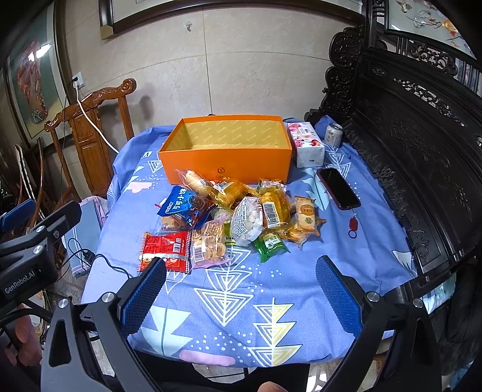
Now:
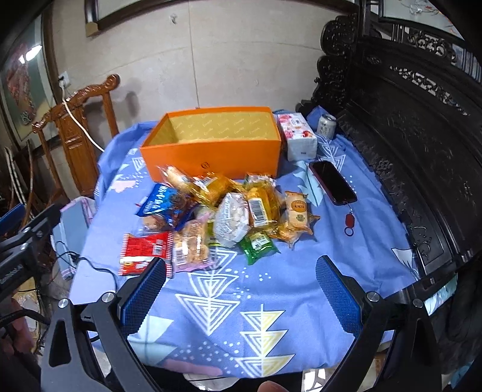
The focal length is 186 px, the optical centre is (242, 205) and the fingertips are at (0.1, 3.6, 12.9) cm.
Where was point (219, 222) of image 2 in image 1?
[236, 222]
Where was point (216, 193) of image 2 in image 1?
[232, 196]
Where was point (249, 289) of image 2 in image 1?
[262, 283]
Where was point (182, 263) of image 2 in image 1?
[200, 260]
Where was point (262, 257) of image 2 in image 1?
[274, 256]
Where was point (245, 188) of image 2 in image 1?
[259, 192]
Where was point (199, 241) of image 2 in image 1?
[217, 240]
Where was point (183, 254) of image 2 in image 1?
[201, 252]
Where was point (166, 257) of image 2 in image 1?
[185, 254]
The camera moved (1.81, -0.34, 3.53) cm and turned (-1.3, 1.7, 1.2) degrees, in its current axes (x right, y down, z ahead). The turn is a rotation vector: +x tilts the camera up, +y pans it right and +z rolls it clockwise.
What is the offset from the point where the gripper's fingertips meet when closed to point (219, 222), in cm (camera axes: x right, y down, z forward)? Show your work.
In image 1: (236, 222)
Lens distortion: small
Corrected for the turn = (236, 222) rotated by (1.3, -1.7, -1.2) degrees = (231, 218)
Shift in x = 231 - 219 = 12 px
Pixels from centre = 231 - 242 = -11 px
Depth = (focal length * move right - pixels from centre * move ahead) / shift = (186 * 1.81 - (-11) * 3.53) / 12 = (336.66 - (-38.83)) / 12 = 375.49 / 12 = 31.3 cm
Right of the camera = (x - centre x) * depth / focal length = (219 - 242) * 31.3 / 186 = -3.9 cm
Down from the camera = (y - centre y) * depth / focal length = (222 - 205) * 31.3 / 186 = 2.9 cm
Offset = (right, down, depth) - fingertips = (-3.9, 2.9, 31.3) - (0.1, 3.6, 12.9) = (-4.0, -0.7, 18.4) cm
Between the fingers? no
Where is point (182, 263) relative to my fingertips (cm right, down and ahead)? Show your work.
In image 1: (200, 260)
Lens distortion: too large to triangulate
Depth by eye: about 30.7 cm
Right of the camera: about -10.5 cm
Down from the camera: about 10.4 cm
Offset = (right, down, depth) - fingertips = (-10.5, 10.4, 30.7) - (0.1, 3.6, 12.9) = (-10.6, 6.8, 17.8) cm
Between the fingers? no
